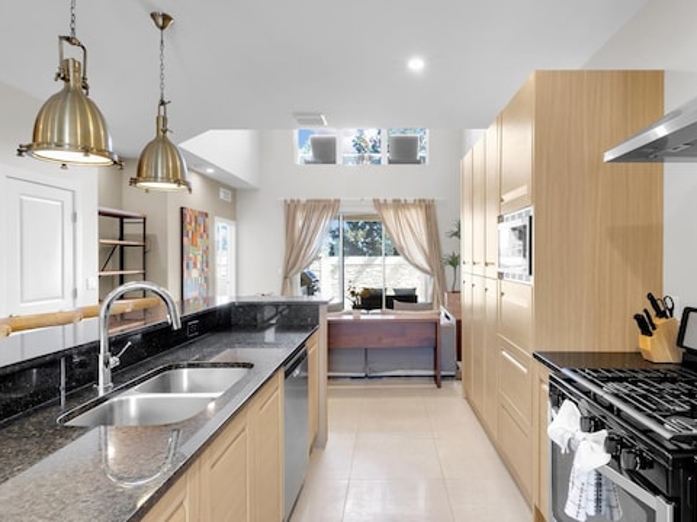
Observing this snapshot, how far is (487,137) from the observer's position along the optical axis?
3.01 m

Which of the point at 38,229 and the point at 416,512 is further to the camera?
the point at 38,229

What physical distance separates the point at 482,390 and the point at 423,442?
0.58m

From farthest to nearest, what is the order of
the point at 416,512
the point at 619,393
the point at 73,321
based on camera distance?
the point at 73,321, the point at 416,512, the point at 619,393

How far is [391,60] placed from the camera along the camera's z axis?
2852 mm

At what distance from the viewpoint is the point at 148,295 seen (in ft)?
18.3

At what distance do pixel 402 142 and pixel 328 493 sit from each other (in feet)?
21.1

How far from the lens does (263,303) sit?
3.21 m

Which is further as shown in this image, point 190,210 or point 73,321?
point 190,210

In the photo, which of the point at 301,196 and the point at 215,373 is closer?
the point at 215,373

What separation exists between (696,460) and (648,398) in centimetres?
37

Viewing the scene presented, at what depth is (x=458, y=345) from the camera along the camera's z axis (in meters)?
5.30

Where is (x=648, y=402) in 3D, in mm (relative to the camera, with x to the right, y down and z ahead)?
(879, 415, 1237)

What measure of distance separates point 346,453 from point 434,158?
587 cm

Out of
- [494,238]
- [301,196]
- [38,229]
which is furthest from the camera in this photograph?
[301,196]

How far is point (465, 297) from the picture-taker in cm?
396

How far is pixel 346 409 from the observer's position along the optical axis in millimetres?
4007

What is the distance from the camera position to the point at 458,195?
7.68m

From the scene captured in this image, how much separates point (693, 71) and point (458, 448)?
259 cm

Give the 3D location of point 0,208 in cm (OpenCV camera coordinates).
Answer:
(-254, -39, 359)

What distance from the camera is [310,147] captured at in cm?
817

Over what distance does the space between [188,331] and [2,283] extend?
76.3 inches

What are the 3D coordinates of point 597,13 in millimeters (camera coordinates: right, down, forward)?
(1271, -1262, 2181)
